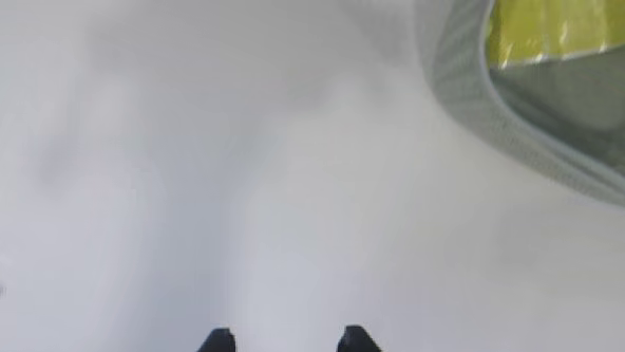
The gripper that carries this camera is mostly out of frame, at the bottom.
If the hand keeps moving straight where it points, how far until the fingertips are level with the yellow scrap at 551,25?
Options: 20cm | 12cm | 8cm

20cm

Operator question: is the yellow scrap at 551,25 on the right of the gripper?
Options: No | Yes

Yes

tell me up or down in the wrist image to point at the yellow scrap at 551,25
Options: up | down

up

